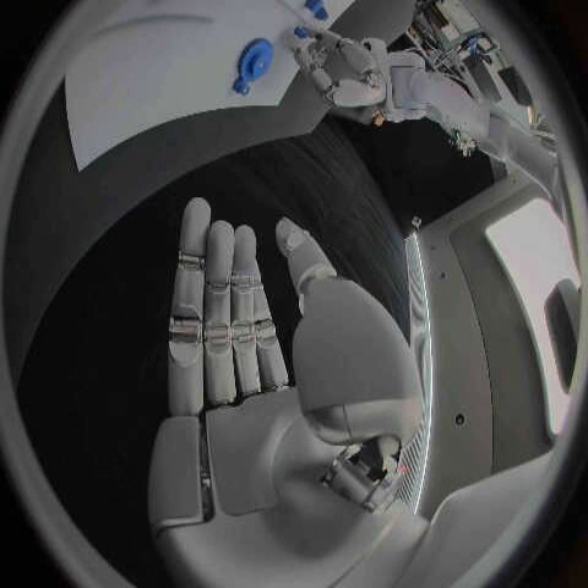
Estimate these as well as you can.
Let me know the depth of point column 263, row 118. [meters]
Maybe 0.31 m.
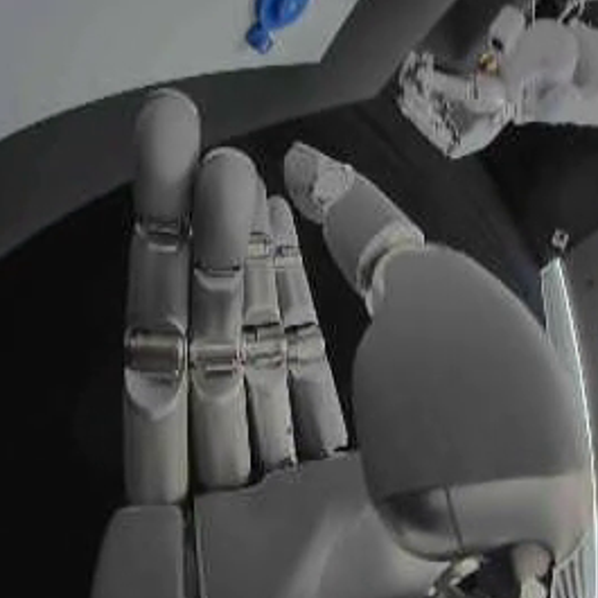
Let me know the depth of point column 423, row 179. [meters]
Maybe 1.50 m.
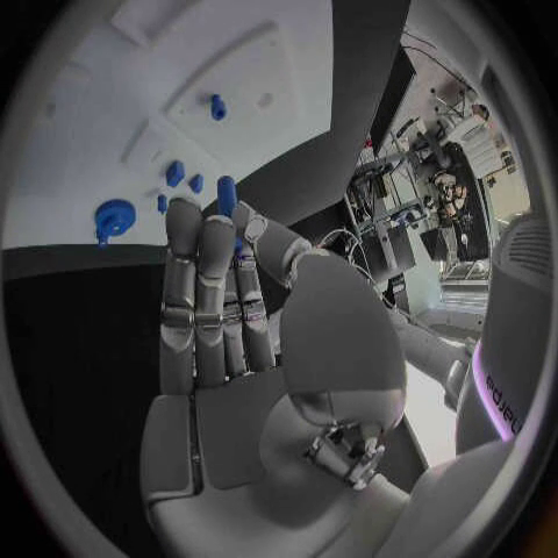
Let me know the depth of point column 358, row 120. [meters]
Maybe 0.19 m.
